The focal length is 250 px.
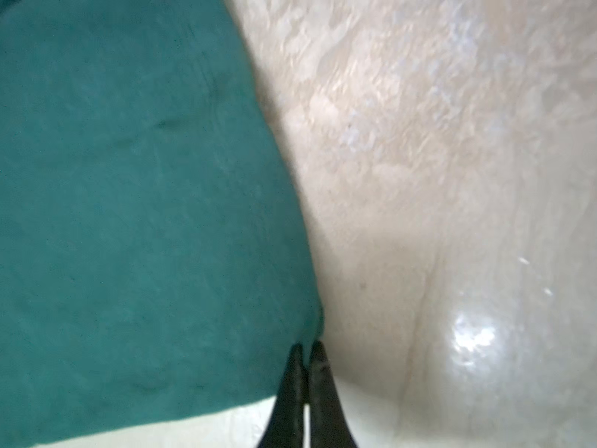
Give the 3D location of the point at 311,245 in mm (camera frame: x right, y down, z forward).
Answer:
(5, 8, 96)

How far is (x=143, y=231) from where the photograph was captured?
11.0 cm

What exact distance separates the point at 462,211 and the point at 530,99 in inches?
1.39

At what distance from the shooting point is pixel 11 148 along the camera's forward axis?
0.127 meters

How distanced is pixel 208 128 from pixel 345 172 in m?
0.056

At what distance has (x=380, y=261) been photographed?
0.089 meters

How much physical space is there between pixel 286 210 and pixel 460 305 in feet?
0.222

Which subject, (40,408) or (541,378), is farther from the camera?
(40,408)

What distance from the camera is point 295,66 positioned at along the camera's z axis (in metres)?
0.092

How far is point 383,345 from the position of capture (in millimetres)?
91

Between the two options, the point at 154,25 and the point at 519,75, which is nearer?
the point at 519,75

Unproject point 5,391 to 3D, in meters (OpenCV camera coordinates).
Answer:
(-0.160, 0.086, 0.142)

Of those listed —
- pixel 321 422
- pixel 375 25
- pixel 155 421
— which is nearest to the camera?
pixel 321 422

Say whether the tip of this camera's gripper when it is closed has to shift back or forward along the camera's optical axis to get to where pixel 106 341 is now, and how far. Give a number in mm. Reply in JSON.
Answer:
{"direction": "forward", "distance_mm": 25}

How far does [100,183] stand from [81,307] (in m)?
0.057

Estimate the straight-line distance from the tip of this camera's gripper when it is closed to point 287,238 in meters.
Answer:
0.045

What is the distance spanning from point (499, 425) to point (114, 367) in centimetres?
15.7

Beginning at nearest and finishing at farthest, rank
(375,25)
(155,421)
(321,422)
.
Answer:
1. (321,422)
2. (375,25)
3. (155,421)

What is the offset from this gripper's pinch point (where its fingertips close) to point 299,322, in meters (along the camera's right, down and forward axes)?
(-0.001, -0.013, 0.005)

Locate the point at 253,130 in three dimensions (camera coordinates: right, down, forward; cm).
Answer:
(-1.7, -3.4, 9.7)

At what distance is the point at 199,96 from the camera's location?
99 millimetres

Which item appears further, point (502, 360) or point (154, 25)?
point (154, 25)

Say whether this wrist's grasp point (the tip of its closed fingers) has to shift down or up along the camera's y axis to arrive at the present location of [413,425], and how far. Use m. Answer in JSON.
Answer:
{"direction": "down", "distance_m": 0.018}

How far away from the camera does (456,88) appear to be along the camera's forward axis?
0.078m

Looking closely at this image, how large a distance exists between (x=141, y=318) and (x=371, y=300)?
9.9 cm

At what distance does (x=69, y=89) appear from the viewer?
11.4 centimetres

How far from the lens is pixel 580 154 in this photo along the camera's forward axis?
7.0 centimetres
